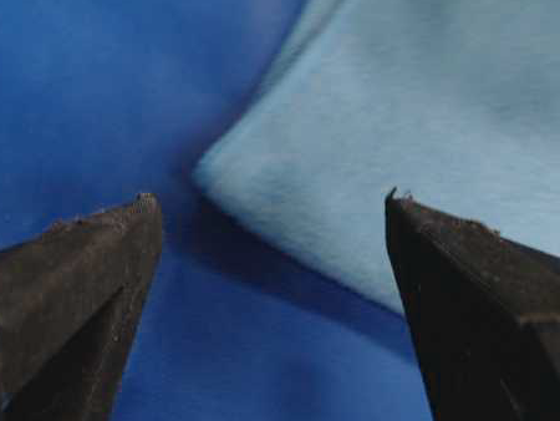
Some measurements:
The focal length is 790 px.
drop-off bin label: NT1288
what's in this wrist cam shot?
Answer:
Two dark gripper fingers are open around the corner of a pale blue, cloth-like piece lying over a deeper blue surface.
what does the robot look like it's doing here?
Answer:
It looks like it's lining up to grasp a corner of some soft material.
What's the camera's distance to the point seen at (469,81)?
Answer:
Roughly 22.7 centimetres
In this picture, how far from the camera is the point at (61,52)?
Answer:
Roughly 22.8 centimetres
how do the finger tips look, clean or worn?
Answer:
They look rough and worn, with bits of fuzz or debris on them.
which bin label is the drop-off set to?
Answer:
NT1288
